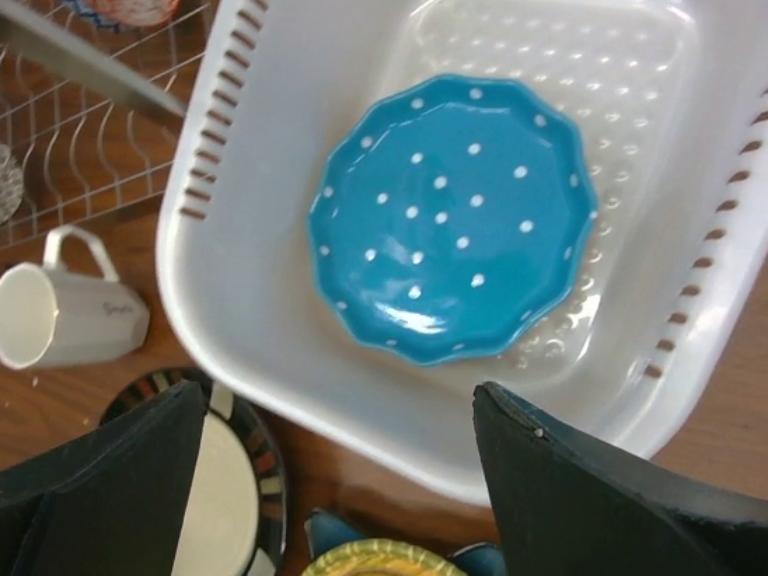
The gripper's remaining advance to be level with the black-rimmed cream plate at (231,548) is 5.9 cm.
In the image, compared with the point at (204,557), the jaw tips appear higher.
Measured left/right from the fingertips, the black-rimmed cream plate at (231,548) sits 8.5 cm to the left.
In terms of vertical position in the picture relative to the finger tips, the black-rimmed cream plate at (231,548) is further down.
